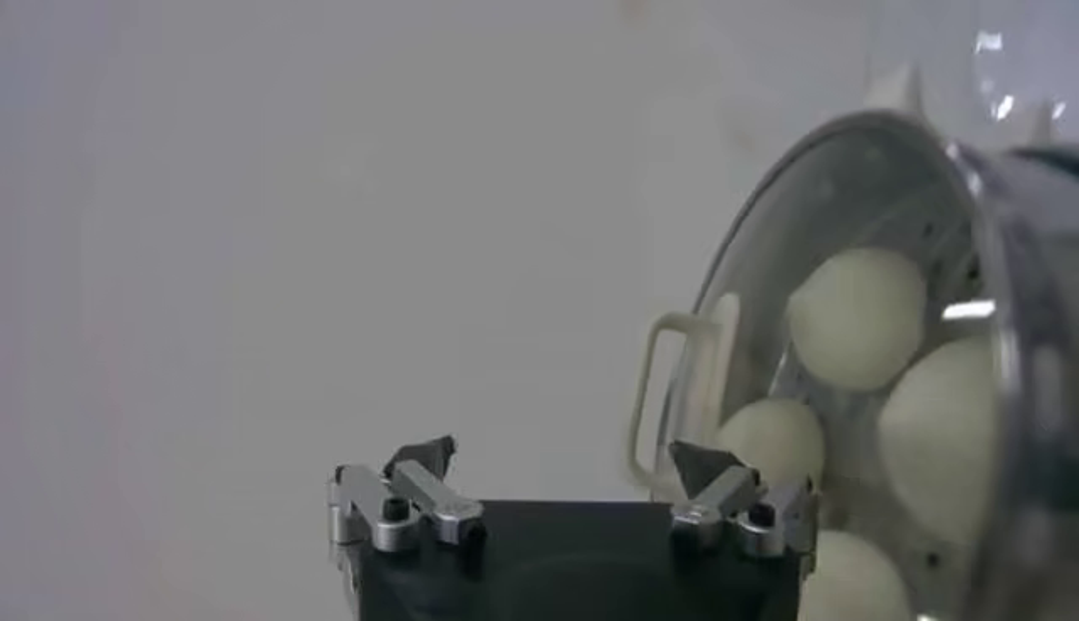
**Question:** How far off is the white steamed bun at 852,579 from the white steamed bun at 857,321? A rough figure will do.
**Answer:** roughly 12 cm

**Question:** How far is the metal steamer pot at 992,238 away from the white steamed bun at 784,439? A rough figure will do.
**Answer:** Looks like 19 cm.

